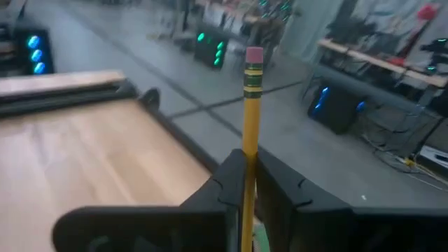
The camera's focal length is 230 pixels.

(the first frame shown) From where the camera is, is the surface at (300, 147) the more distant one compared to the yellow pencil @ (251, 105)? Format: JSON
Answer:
{"answer": true}
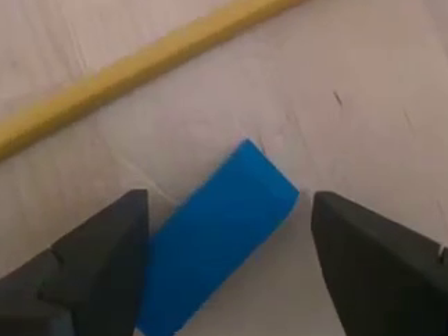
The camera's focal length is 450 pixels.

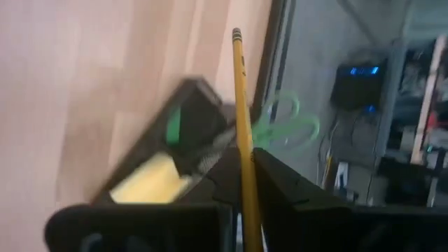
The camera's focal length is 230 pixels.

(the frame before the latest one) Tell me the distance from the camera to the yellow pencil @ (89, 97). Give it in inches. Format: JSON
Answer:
{"answer_in": 3.6}
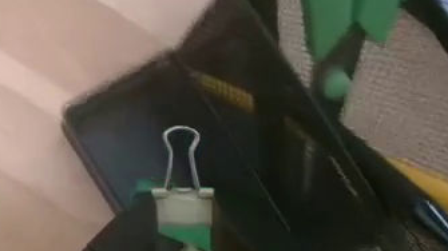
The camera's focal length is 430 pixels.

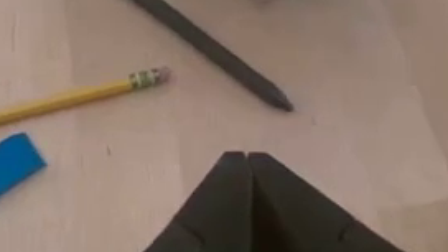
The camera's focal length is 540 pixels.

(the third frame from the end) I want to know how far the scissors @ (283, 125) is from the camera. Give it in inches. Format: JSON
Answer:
{"answer_in": 11.0}
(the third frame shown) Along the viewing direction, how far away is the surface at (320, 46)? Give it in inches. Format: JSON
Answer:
{"answer_in": 85.8}
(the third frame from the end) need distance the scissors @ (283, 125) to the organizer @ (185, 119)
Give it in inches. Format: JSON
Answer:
{"answer_in": 5.3}
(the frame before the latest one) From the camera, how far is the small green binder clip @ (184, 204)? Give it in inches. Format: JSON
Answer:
{"answer_in": 4.1}
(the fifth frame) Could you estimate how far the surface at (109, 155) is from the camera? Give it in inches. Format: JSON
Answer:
{"answer_in": 10.0}
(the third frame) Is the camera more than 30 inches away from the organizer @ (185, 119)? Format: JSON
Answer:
{"answer": false}
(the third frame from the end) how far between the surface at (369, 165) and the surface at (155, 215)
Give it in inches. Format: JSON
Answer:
{"answer_in": 131.2}
